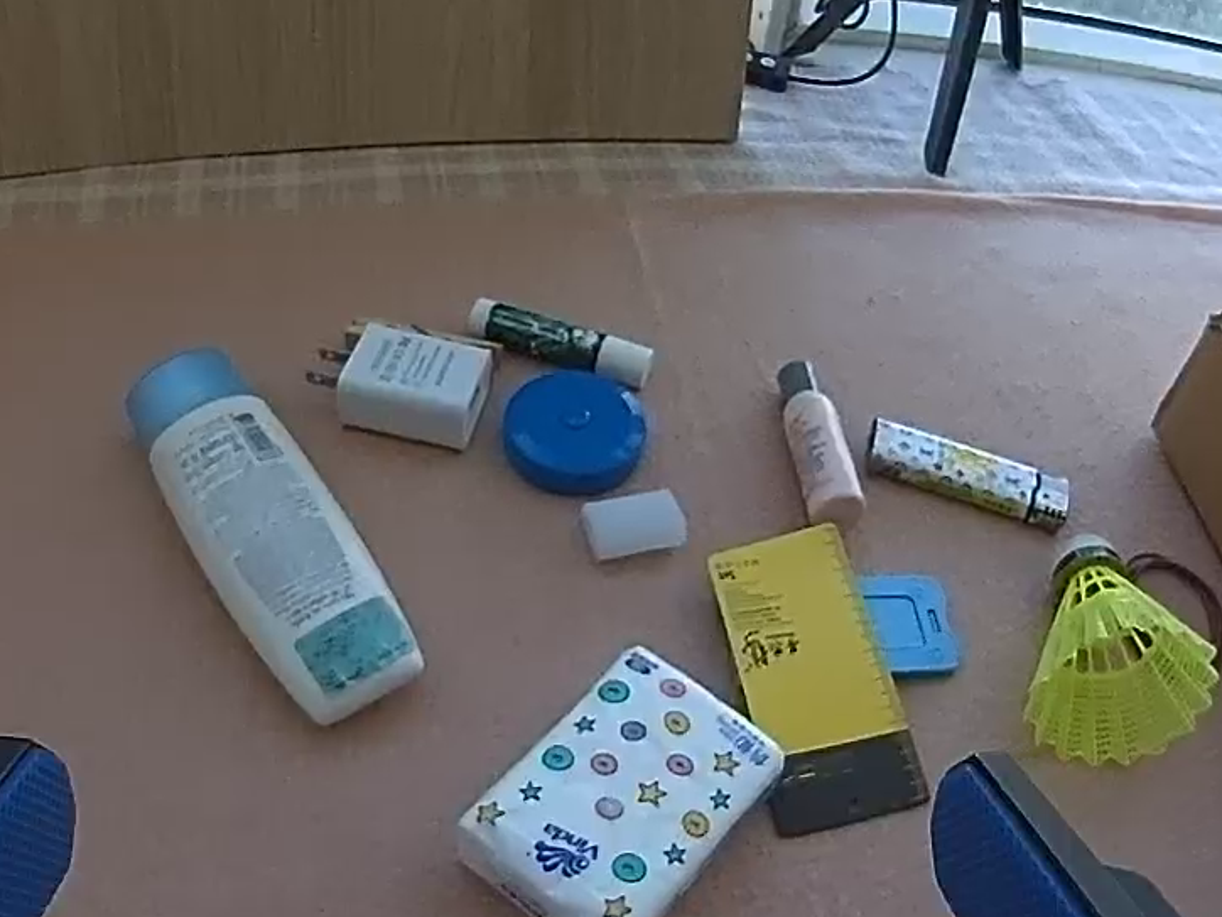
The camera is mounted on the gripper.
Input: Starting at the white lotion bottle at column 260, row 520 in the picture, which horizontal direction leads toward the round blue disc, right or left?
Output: Right.
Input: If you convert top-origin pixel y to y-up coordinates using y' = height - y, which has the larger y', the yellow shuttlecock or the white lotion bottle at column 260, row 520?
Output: The white lotion bottle.
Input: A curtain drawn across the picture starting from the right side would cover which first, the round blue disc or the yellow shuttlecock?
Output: The yellow shuttlecock.
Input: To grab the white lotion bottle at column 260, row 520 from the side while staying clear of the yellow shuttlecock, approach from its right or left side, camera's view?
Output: Left.
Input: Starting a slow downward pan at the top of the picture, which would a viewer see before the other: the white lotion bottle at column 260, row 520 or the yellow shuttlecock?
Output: The white lotion bottle.
